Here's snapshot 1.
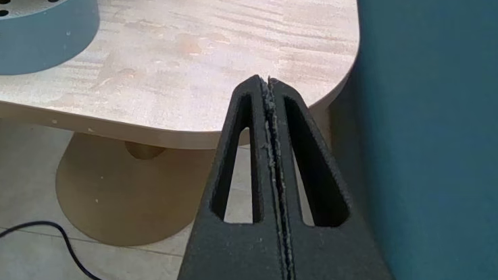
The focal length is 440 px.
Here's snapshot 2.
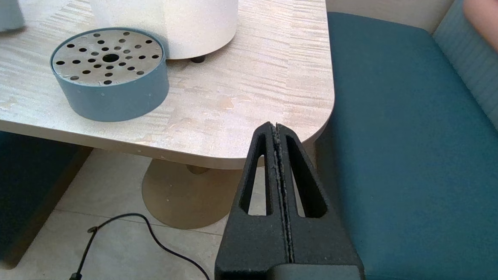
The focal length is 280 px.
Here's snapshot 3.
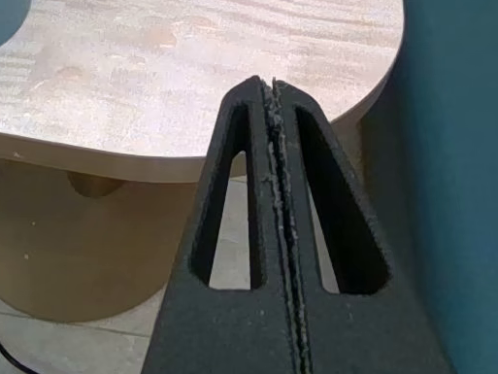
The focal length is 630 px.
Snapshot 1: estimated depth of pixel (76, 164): 1.03 meters
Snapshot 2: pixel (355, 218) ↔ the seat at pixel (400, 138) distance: 0.28 meters
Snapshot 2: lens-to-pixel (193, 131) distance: 0.30 meters
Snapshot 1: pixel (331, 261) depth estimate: 0.08 meters
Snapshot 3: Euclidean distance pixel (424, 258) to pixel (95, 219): 0.59 meters
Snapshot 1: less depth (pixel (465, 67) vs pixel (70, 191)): pixel (465, 67)
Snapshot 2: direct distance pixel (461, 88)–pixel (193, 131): 0.96 meters
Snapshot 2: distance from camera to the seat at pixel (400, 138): 0.71 meters
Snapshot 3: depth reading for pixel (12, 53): 0.31 meters
